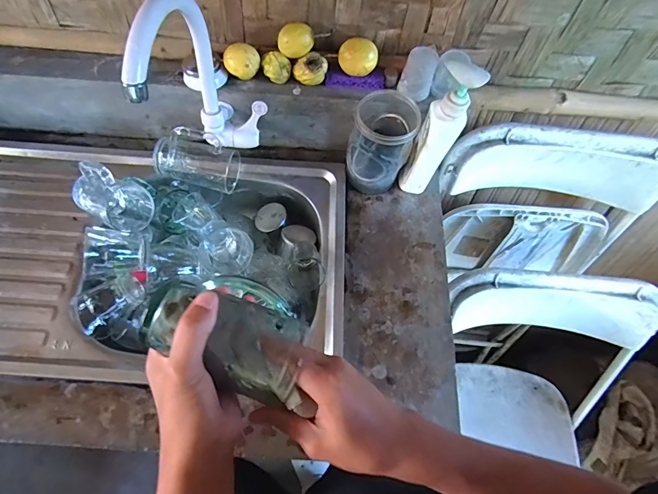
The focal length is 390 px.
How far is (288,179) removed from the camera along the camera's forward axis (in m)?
0.704

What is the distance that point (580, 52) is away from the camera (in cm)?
66.6

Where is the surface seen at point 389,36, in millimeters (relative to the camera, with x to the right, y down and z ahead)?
(96, -340, 637)

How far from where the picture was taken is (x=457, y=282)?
772 mm

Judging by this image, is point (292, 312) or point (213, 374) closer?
point (213, 374)

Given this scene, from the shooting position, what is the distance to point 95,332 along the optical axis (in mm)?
553

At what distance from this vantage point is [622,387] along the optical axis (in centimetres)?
123.7

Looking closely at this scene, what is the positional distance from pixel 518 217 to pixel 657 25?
36.1 centimetres

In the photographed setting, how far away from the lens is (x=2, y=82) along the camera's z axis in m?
0.608

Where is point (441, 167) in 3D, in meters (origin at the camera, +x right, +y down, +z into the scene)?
(0.214, -0.152, 0.764)

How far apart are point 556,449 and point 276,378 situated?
993 mm

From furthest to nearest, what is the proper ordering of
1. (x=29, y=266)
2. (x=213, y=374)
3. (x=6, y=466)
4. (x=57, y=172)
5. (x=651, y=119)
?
(x=6, y=466)
(x=651, y=119)
(x=57, y=172)
(x=29, y=266)
(x=213, y=374)

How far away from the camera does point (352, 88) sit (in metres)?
0.652

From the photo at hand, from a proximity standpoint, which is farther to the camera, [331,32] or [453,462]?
[331,32]

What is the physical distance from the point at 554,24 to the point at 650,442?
47.80 inches

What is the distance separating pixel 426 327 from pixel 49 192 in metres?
0.675

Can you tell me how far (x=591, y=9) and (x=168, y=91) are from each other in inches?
26.23

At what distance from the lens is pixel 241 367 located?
0.972 feet

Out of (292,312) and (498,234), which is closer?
(292,312)

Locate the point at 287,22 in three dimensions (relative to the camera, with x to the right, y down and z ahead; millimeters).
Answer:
(-66, -354, 613)

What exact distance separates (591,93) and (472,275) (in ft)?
1.241

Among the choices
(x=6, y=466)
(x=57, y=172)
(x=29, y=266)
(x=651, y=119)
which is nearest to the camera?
(x=29, y=266)

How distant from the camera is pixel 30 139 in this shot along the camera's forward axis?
2.298 ft
